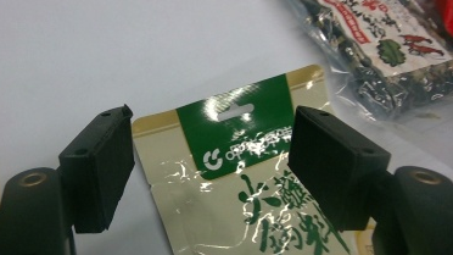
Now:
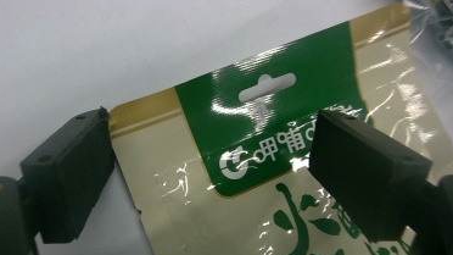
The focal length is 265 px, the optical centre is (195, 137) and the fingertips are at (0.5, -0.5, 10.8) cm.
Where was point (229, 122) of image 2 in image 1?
[211, 132]
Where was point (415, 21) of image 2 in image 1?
[341, 79]
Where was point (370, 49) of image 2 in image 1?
[300, 91]
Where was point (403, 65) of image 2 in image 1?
[323, 101]
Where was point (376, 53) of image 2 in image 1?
[304, 93]
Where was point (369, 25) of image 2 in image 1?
[298, 76]
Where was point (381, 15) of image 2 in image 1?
[306, 71]
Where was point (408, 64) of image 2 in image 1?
[325, 100]
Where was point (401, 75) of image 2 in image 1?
[322, 106]
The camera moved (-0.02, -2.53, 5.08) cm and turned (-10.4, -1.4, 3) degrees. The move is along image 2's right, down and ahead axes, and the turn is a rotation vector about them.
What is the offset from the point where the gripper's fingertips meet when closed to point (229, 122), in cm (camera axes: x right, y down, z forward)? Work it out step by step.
Match in image 1: (211, 132)
Lens distortion: small
Corrected for the turn = (211, 132) rotated by (10.4, 1.4, -3) degrees = (216, 82)
Parallax in y = 82 − 122 = -40 px
Pixels from centre = 82 − 137 = -55 px
Depth = (focal length × move down − pixels from centre × move ahead) ÷ parallax = (265 × (-2.53) − (-55) × 5.08) ÷ (-40) = (-670.45 − (-279.4)) ÷ (-40) = -391.05 ÷ (-40) = 9.8 cm
Right of the camera = (x − centre x) × depth ÷ focal length = (229 − 195) × 9.8 ÷ 265 = 1.3 cm
Down from the camera = (y − centre y) × depth ÷ focal length = (122 − 137) × 9.8 ÷ 265 = -0.6 cm
From the fingertips = (right, down, depth) − fingertips = (1.3, -0.6, 9.8) − (0.5, -0.5, 10.8) = (0.8, -0.1, -1.0) cm
Would the fingertips close on that exact spot? yes
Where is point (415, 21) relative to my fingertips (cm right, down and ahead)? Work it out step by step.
Match in image 1: (341, 79)
Lens distortion: small
Corrected for the turn = (341, 79) rotated by (10.4, 1.4, -3) degrees = (354, 16)
Parallax in x = 354 − 415 = -61 px
Pixels from centre = 354 − 195 = 159 px
Depth = (focal length × move right − pixels from centre × move ahead) ÷ parallax = (265 × (-0.02) − 159 × 5.08) ÷ (-61) = (-5.3 − 807.72) ÷ (-61) = -813.02 ÷ (-61) = 13.3 cm
Right of the camera = (x − centre x) × depth ÷ focal length = (415 − 195) × 13.3 ÷ 265 = 11.0 cm
Down from the camera = (y − centre y) × depth ÷ focal length = (21 − 137) × 13.3 ÷ 265 = -5.8 cm
From the fingertips = (right, down, depth) − fingertips = (11.0, -5.8, 13.3) − (0.5, -0.5, 10.8) = (10.5, -5.3, 2.5) cm
Would the fingertips close on that exact spot? no
